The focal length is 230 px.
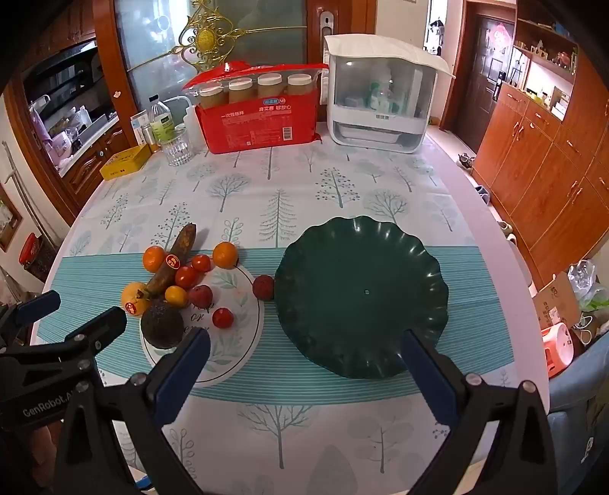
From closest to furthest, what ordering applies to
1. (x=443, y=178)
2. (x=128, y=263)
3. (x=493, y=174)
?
(x=128, y=263) → (x=443, y=178) → (x=493, y=174)

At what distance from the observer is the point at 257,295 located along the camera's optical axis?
0.999ft

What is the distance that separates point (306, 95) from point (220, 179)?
0.280m

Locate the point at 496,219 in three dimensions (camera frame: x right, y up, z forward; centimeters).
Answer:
(156.3, 35.0, 140.2)

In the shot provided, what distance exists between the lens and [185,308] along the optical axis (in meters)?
0.308

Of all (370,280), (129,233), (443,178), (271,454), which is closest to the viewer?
(271,454)

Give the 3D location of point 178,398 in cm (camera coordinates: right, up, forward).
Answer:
(-5.1, -5.5, 7.1)

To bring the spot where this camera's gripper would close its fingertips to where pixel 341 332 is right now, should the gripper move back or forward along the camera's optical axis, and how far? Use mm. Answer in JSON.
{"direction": "forward", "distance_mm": 152}

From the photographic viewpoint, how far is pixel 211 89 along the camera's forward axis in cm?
38.5

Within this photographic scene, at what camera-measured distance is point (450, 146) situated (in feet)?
6.884

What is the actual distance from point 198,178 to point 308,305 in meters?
0.407

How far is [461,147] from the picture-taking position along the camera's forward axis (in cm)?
213.2

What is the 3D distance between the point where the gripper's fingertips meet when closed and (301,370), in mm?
165

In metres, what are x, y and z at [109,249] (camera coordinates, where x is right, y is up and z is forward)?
(-0.426, 0.026, 0.374)

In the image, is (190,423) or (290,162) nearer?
(190,423)

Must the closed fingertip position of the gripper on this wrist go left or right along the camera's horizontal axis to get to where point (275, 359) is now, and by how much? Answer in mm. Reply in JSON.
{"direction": "left", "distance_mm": 38}

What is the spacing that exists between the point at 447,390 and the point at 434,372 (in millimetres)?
12

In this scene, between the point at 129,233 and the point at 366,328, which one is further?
the point at 129,233

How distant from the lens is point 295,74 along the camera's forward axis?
0.404 metres

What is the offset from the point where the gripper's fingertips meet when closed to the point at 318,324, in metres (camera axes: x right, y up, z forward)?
(0.015, -0.042, 0.157)

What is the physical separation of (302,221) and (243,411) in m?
0.308

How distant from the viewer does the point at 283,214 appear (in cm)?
40.9

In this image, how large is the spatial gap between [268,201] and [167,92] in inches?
23.78

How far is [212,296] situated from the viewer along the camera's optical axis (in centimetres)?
30.5

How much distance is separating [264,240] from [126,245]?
0.307m

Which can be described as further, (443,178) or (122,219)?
(443,178)

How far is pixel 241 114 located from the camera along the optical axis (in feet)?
1.467
